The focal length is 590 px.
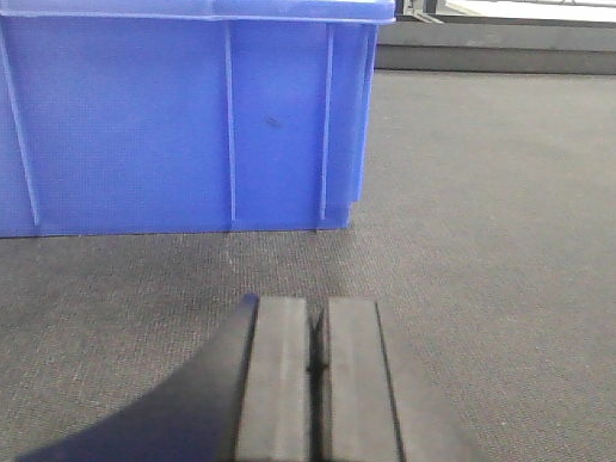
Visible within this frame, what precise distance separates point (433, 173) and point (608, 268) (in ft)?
0.638

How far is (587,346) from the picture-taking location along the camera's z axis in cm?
34.3

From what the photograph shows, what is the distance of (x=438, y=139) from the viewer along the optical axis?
680 mm

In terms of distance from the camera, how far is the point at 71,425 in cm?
26.8

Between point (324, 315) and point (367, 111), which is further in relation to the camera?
point (367, 111)

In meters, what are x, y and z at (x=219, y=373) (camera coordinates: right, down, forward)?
(-0.013, 0.021, 0.087)

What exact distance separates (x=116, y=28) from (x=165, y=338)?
187mm

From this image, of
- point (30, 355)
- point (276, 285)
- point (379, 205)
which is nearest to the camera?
point (30, 355)

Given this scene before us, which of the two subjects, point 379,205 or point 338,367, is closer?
point 338,367

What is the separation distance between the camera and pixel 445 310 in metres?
0.366

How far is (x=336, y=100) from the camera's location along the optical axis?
408mm

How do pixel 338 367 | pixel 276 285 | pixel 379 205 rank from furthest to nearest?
pixel 379 205
pixel 276 285
pixel 338 367

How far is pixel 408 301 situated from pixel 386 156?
271 millimetres

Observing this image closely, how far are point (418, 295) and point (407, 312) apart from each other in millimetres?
21

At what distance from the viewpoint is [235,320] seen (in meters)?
0.105

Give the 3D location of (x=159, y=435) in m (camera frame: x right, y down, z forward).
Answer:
(-0.017, 0.024, 0.070)

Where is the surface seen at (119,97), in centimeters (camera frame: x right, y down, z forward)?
(-12.0, -8.6, 37.5)

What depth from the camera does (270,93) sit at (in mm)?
394

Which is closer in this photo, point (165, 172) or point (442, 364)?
point (442, 364)

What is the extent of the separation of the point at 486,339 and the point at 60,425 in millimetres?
227

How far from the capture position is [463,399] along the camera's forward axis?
0.298m

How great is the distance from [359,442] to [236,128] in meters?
0.344

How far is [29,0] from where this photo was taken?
329 millimetres
